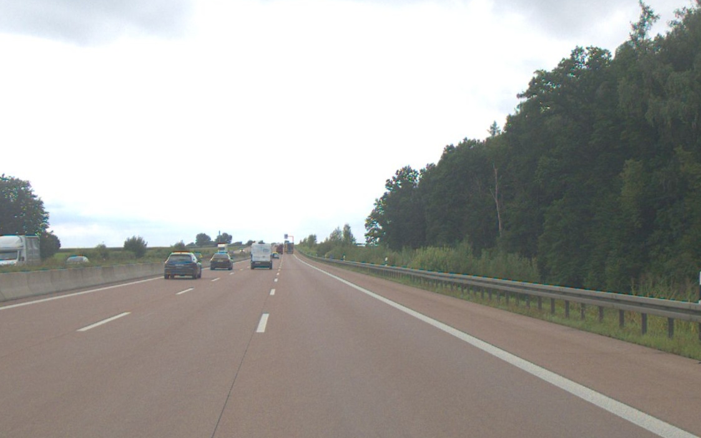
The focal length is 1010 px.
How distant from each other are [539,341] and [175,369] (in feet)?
24.5

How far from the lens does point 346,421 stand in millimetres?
9245

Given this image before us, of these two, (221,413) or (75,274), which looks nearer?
(221,413)

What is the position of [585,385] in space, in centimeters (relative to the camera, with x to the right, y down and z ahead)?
(278, 189, 1198)

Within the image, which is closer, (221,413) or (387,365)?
(221,413)

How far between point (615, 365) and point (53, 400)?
779 cm

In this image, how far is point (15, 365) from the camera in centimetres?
1349

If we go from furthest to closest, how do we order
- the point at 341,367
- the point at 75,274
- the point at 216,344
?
the point at 75,274 → the point at 216,344 → the point at 341,367

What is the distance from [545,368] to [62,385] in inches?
250

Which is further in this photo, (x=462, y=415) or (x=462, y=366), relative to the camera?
(x=462, y=366)

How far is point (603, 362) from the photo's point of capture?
14.6 metres

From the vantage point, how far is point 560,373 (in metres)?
13.2

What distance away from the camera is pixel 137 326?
20823mm

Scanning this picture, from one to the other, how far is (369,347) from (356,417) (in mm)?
7102

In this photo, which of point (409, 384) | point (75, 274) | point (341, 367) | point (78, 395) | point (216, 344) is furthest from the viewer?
point (75, 274)

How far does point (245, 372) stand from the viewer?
1292cm

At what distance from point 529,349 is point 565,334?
321 centimetres

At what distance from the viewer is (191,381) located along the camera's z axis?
1198 centimetres

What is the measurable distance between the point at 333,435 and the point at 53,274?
31.4m

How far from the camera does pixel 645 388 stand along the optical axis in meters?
11.8

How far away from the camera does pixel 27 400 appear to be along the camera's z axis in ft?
33.8

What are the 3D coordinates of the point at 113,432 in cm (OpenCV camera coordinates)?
(-203, 174, 855)

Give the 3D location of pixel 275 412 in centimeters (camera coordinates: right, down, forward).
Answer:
(-72, 179, 971)
